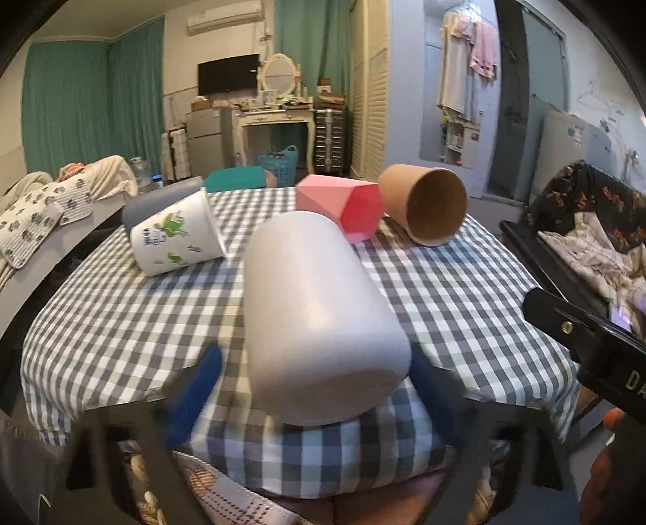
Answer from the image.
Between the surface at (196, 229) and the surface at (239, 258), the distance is 5 cm.
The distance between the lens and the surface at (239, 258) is 23 cm.
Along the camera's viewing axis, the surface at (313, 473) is 9 cm out.
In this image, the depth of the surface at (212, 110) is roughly 193 cm.
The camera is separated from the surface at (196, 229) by 19 cm.
